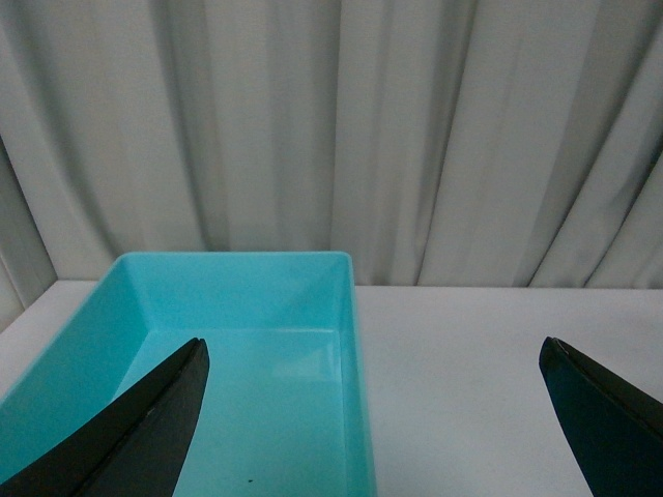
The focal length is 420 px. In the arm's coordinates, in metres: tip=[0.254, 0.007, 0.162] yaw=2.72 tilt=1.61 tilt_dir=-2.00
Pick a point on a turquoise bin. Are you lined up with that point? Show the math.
Turquoise bin: pixel (282, 430)
Where the gripper would land if lowered straight down: below the picture
Offset right in the picture ≈ -0.045 m
Offset up in the picture ≈ 0.173 m
Picture right, in the arm's axes = (cos(yaw), sin(yaw)) = (cos(2.72), sin(2.72)) = (-0.912, 0.409)
Picture up, in the arm's axes = (-sin(yaw), cos(yaw)) = (-0.409, -0.912)
Move = offset right × picture right + offset up × picture up = -0.045 × (-0.912, 0.409) + 0.173 × (-0.409, -0.912) = (-0.030, -0.176) m
Target = tip + move = (0.254, 0.007) + (-0.030, -0.176) = (0.224, -0.169) m
Length of the move = √((-0.030)² + (-0.176)²) = 0.179 m
Lined up (within 0.02 m)? 0.179 ≥ 0.02, so no
